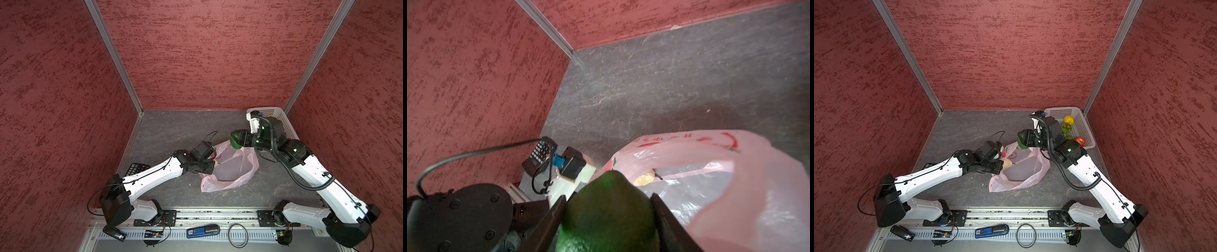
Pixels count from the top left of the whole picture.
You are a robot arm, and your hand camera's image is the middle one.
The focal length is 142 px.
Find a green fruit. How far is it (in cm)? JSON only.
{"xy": [607, 209], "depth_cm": 7.3}
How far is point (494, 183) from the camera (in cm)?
62.2
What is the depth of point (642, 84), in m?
0.484
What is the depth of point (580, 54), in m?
0.755
